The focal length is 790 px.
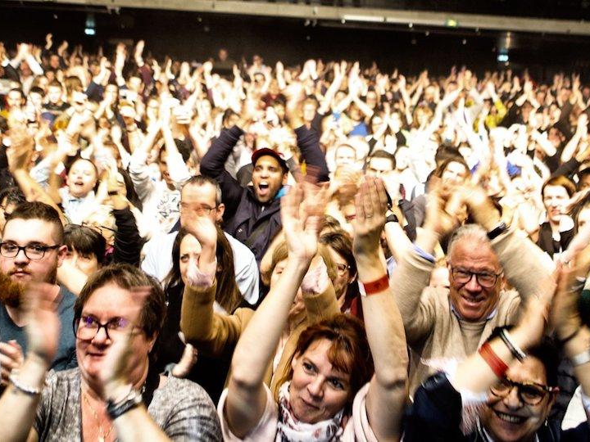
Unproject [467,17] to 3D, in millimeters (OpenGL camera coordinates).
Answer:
(2814, 3328, -13030)

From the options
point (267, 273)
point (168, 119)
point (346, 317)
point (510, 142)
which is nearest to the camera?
point (346, 317)

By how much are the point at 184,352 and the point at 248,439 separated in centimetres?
72

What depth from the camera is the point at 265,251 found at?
11.4ft

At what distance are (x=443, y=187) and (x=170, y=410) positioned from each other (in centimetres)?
89

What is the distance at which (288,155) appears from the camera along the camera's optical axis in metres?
6.00

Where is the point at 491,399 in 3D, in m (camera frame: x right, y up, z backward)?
(0.40, -0.36, -1.63)

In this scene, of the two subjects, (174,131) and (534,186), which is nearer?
(534,186)

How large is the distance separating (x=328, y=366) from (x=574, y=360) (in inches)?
19.9

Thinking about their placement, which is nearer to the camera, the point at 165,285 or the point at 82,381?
the point at 82,381

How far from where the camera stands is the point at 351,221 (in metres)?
3.56

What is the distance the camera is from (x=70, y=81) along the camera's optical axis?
29.2 ft

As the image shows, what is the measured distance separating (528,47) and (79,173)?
1112 cm

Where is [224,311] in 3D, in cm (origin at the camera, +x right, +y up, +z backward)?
(-22, -29, -248)

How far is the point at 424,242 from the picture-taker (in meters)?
1.92

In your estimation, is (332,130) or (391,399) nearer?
(391,399)

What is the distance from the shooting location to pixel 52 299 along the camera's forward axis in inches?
55.2

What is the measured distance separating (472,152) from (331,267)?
492 centimetres

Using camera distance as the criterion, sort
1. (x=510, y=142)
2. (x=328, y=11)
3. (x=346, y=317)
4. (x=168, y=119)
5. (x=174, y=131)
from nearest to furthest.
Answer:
(x=346, y=317), (x=168, y=119), (x=174, y=131), (x=510, y=142), (x=328, y=11)

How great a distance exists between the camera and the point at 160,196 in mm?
4269

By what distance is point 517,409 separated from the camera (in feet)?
5.32

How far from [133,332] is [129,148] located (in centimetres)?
547

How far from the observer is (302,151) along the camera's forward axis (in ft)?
13.8
